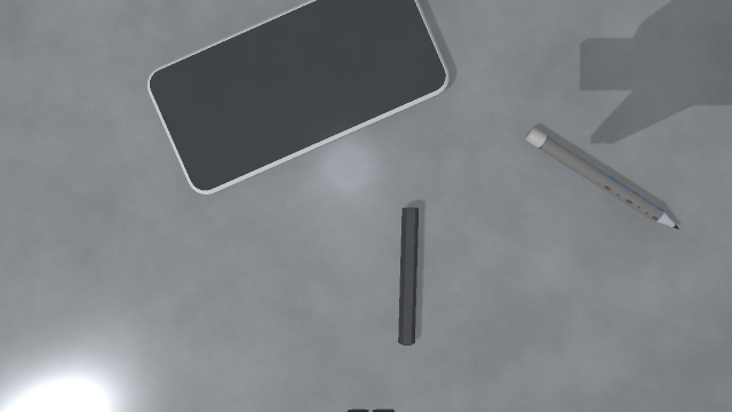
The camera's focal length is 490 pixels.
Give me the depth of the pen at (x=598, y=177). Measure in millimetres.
It's 260 mm away.
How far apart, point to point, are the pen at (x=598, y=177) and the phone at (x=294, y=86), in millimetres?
168 mm
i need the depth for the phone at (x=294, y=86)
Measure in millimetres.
Maybe 260 mm.
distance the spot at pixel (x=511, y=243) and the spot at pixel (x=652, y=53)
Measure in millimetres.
I get 128 mm.
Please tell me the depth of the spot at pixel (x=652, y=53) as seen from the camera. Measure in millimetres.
I'd estimate 267 mm.
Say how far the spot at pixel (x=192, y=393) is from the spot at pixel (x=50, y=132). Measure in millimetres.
Around 163 mm, point to point.
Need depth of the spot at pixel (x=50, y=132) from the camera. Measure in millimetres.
Approximately 269 mm.
